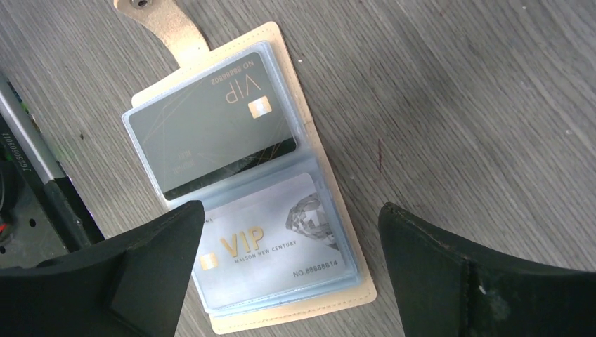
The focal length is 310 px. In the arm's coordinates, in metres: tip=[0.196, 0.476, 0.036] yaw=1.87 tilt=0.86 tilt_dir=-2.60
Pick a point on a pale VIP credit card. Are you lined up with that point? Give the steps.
Pale VIP credit card: pixel (274, 246)
Spot straight below the gripper: (293, 206)
Error right in the picture ≈ -0.011 m
Error up in the picture ≈ -0.022 m
Picture right, in the arm's axes = (cos(yaw), sin(yaw)) = (cos(1.87), sin(1.87)) = (-0.295, 0.956)
Picture up, in the arm's axes = (-sin(yaw), cos(yaw)) = (-0.956, -0.295)
Move = error right × picture right + error up × picture up = -0.011 × (-0.295, 0.956) + (-0.022) × (-0.956, -0.295) = (0.024, -0.004) m
Goal = tip + move = (0.196, 0.476) + (0.024, -0.004) = (0.220, 0.472) m
Distance to move = √(0.024² + (-0.004)²) = 0.024 m
Lined up (within 0.02 m)? 0.024 ≥ 0.02, so no
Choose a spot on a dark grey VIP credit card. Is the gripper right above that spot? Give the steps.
Dark grey VIP credit card: pixel (211, 133)
Spot straight below the gripper: (293, 206)
Error right in the picture ≈ -0.045 m
Error up in the picture ≈ 0.039 m
Picture right, in the arm's axes = (cos(yaw), sin(yaw)) = (cos(1.87), sin(1.87)) = (-0.295, 0.956)
Picture up, in the arm's axes = (-sin(yaw), cos(yaw)) = (-0.956, -0.295)
Move = error right × picture right + error up × picture up = -0.045 × (-0.295, 0.956) + 0.039 × (-0.956, -0.295) = (-0.024, -0.055) m
Goal = tip + move = (0.196, 0.476) + (-0.024, -0.055) = (0.172, 0.421) m
Distance to move = √((-0.024)² + (-0.055)²) = 0.060 m
Lined up (within 0.02 m)? 0.060 ≥ 0.02, so no
